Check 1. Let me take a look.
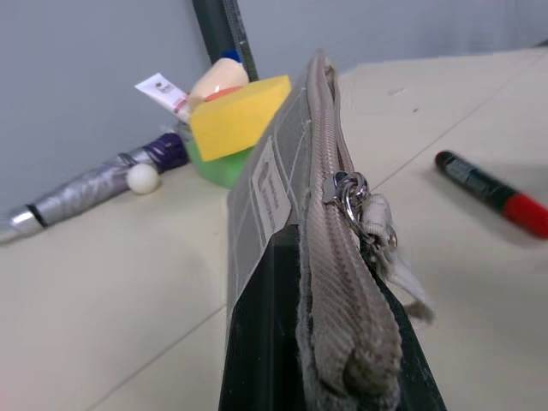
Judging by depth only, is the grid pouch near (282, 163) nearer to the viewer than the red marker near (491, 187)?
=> Yes
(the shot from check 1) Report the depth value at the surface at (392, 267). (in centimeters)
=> Approx. 7.4 cm
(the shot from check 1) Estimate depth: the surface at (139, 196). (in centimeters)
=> Approx. 46.5 cm
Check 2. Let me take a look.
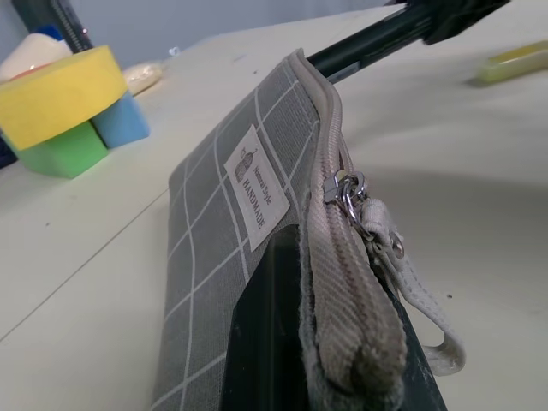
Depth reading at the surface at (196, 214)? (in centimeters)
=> Approx. 18.3 cm
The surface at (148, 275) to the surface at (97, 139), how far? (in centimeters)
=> Approx. 23.4 cm
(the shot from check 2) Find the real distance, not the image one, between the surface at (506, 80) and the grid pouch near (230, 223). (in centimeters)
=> Approx. 27.0 cm
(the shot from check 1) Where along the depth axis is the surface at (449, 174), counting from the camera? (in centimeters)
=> Approx. 28.7 cm
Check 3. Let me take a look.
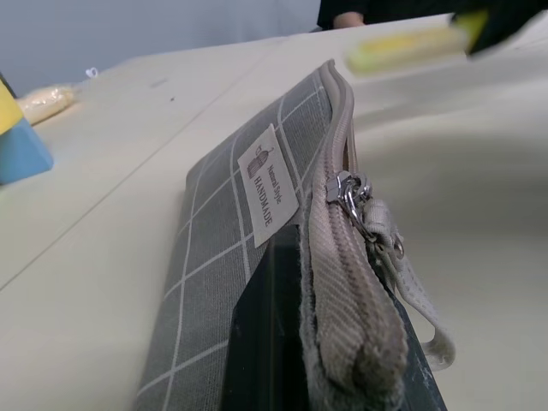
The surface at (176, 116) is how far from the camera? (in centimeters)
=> Approx. 39.9 cm
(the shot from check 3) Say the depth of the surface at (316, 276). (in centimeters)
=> Approx. 6.4 cm
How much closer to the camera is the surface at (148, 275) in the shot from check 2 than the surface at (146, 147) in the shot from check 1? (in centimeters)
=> 29.6 cm
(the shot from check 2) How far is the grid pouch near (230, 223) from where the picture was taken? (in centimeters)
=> Approx. 14.9 cm
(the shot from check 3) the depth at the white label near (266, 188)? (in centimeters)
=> Approx. 13.5 cm
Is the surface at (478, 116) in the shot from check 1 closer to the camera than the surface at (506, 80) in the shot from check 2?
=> No
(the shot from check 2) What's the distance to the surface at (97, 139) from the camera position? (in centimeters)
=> Approx. 36.8 cm
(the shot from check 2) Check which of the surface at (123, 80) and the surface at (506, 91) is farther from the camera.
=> The surface at (123, 80)
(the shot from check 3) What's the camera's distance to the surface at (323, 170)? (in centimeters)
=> Approx. 8.6 cm
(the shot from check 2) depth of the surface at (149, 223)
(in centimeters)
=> Approx. 24.5 cm
